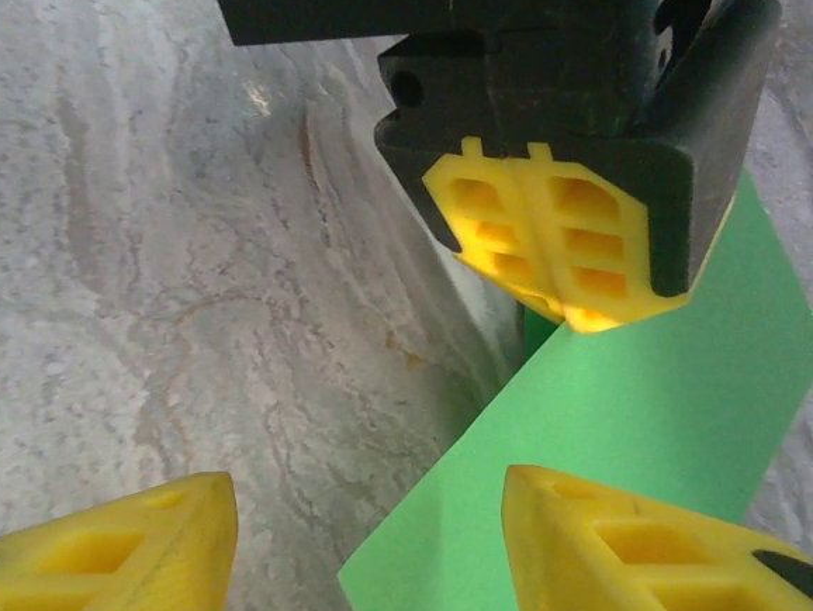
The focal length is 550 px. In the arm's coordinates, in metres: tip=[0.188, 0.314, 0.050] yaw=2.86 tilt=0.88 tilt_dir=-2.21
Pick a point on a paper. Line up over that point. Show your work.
Paper: at (615, 414)
Going straight down, the gripper lands at: (313, 497)
Offset right in the image ≈ 0.074 m
Offset up in the image ≈ 0.017 m
Image right, in the arm's axes = (cos(yaw), sin(yaw)) = (cos(2.86), sin(2.86)) = (-0.961, 0.278)
Image up, in the arm's axes = (-sin(yaw), cos(yaw)) = (-0.278, -0.961)
Move = offset right × image right + offset up × image up = 0.074 × (-0.961, 0.278) + 0.017 × (-0.278, -0.961) = (-0.076, 0.004) m
New position = tip + move = (0.188, 0.314) + (-0.076, 0.004) = (0.112, 0.318) m
Distance to move = √((-0.076)² + 0.004²) = 0.076 m
Lined up already (within 0.02 m)? 0.076 ≥ 0.02, so no
